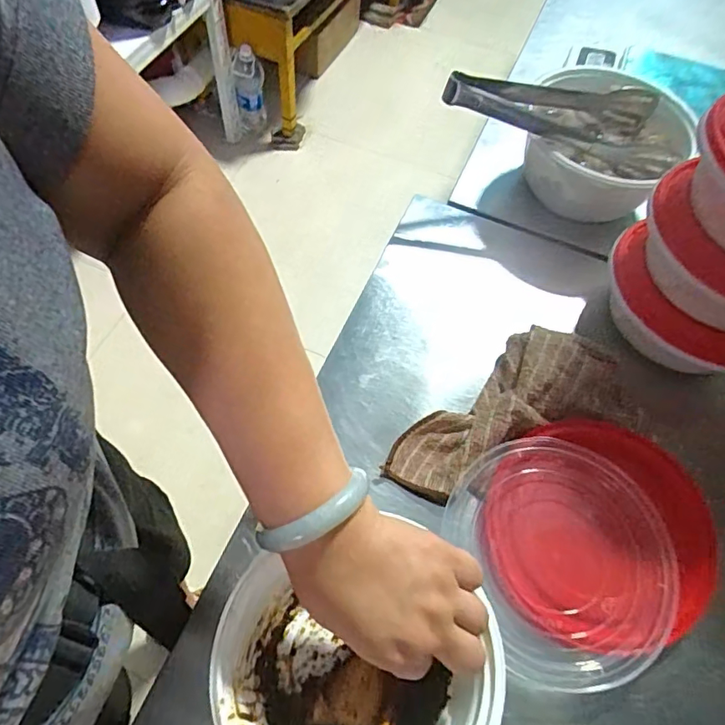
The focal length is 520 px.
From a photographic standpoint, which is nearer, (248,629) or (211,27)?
(248,629)

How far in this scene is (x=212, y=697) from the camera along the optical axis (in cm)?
29.3

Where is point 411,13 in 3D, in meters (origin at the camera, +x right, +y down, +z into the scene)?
(0.214, -1.529, 2.295)

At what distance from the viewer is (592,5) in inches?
31.43

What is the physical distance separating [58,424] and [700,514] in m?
0.43

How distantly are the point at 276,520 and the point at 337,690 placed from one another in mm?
147

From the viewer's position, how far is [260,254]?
0.911 ft

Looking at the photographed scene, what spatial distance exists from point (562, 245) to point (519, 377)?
0.696 feet

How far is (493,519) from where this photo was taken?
0.39 meters

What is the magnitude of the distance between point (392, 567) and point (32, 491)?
18.3 centimetres

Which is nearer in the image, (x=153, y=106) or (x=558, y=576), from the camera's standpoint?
(x=153, y=106)

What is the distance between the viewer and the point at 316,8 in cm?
144.0

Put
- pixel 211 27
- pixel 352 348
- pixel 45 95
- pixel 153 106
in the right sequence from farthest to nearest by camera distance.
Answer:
pixel 211 27, pixel 352 348, pixel 153 106, pixel 45 95

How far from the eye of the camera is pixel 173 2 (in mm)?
1321

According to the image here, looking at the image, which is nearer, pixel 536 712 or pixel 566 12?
pixel 536 712

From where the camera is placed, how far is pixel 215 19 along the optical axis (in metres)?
1.53

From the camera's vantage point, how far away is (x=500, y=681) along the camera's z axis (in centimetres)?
30.8

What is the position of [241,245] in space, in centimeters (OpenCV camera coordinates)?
(-6.1, -5.9, 26.5)

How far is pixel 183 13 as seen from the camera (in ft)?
4.64

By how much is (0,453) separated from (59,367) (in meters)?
0.03

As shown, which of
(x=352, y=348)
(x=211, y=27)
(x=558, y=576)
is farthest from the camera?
(x=211, y=27)

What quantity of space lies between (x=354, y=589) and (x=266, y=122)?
1.83m

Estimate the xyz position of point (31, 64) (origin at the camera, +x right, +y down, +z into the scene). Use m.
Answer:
(-0.114, -0.103, 0.180)
